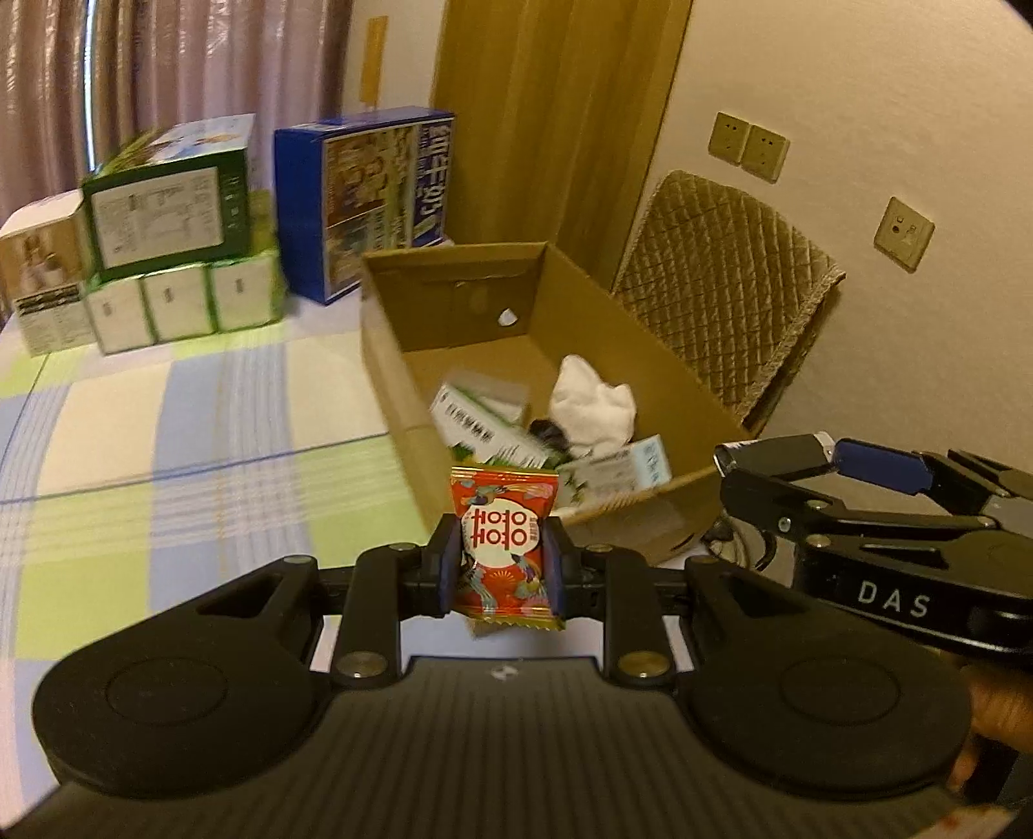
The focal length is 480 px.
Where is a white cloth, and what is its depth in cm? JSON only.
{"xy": [593, 412], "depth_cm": 43.4}
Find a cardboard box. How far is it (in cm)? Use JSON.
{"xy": [360, 182], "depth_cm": 53.5}
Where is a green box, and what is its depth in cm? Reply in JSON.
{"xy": [170, 199], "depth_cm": 38.7}
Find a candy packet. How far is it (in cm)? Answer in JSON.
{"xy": [500, 505], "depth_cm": 15.9}
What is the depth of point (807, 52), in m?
0.518
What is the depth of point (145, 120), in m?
0.919
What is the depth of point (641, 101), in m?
0.803
